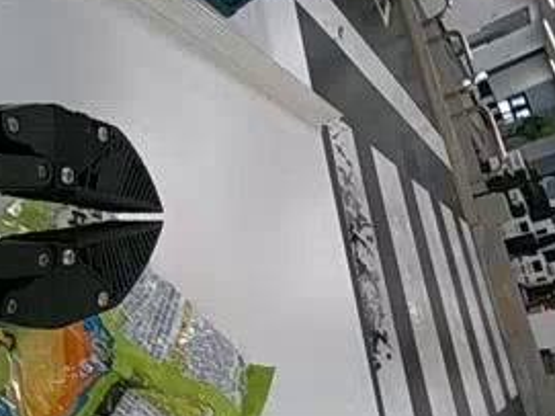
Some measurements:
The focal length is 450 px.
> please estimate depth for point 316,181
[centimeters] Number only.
65.1
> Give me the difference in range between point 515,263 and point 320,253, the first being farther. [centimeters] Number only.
759.3
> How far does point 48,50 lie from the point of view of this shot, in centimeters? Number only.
34.4
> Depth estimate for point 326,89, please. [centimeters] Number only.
305.3
